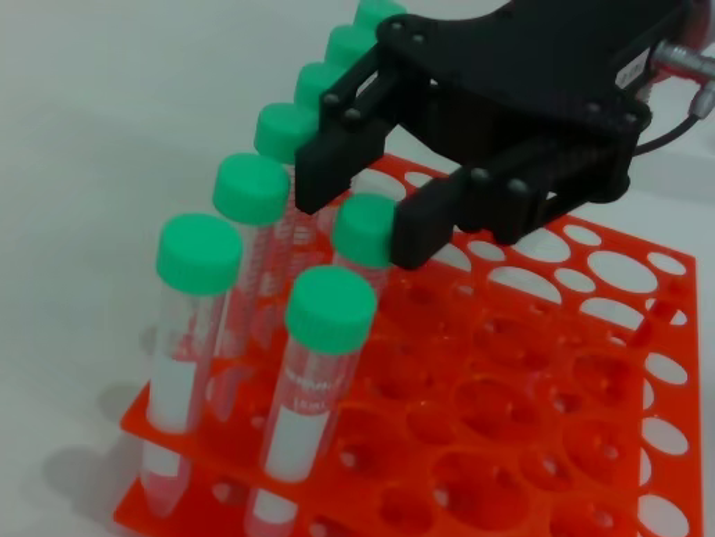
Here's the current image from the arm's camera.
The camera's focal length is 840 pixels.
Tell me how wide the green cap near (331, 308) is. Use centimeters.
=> 2.0
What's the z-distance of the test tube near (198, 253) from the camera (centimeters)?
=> 20.6
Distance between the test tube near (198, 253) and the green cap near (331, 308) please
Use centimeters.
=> 3.6
